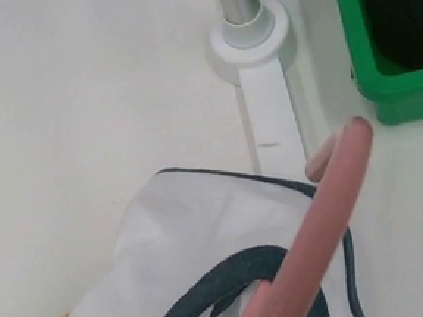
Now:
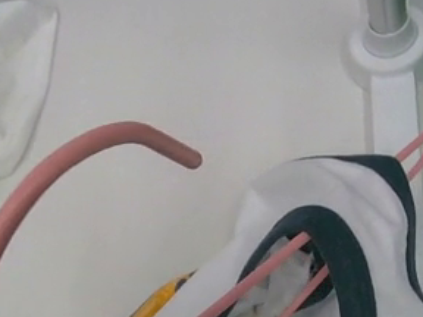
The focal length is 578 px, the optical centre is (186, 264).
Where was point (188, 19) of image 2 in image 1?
[47, 46]
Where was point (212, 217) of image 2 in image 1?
[103, 242]
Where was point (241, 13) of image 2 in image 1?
[100, 32]
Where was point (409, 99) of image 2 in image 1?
[278, 85]
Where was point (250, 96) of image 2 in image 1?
[122, 111]
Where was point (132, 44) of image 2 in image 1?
out of view
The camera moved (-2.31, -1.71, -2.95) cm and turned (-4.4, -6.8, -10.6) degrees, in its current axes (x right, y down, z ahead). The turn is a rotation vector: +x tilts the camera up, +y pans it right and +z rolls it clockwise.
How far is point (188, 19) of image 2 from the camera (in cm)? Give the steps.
In image 1: (47, 46)
Lens distortion: small
Corrected for the turn = (47, 46) rotated by (4.4, 6.8, 10.6) degrees = (161, -18)
Parallax in y = -18 − 19 = -37 px
Pixels from centre = -18 − 264 = -282 px
Depth = (focal length × move down − pixels from centre × move ahead) / parallax = (578 × (-1.71) − (-282) × (-2.95)) / (-37) = (-988.38 − 831.9) / (-37) = -1820.28 / (-37) = 49.2 cm
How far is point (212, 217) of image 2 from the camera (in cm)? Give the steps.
In image 1: (103, 242)
Lens distortion: small
Corrected for the turn = (103, 242) rotated by (4.4, 6.8, 10.6) degrees = (181, 189)
Parallax in x = 181 − 212 = -31 px
Pixels from centre = 181 − 186 = -5 px
Depth = (focal length × move right − pixels from centre × move ahead) / parallax = (578 × (-2.31) − (-5) × (-2.95)) / (-31) = (-1335.18 − 14.75) / (-31) = -1349.93 / (-31) = 43.5 cm
